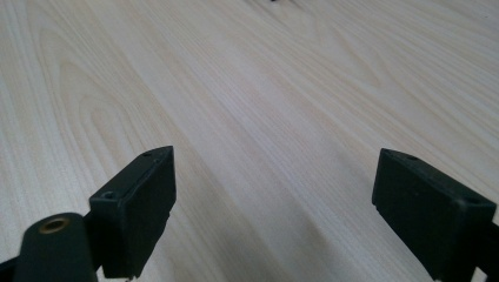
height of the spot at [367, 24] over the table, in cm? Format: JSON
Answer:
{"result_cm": 0.0}
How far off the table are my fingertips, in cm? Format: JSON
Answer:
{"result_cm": 3.4}
